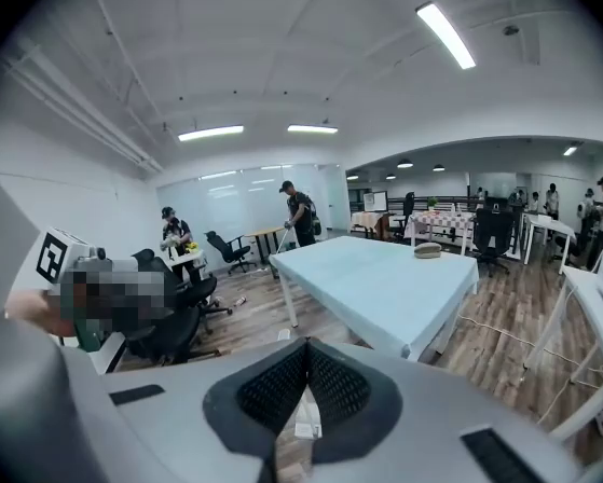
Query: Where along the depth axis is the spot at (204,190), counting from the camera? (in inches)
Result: It's about 141.2 inches away.
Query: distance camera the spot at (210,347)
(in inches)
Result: It's 51.1 inches away.
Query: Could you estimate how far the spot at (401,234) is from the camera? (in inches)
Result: I'd estimate 122.7 inches.
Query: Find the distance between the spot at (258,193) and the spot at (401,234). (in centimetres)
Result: It's about 357.8 centimetres.
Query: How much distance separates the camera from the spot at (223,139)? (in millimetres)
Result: It's 3539 millimetres away.
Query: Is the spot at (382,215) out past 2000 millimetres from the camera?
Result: Yes
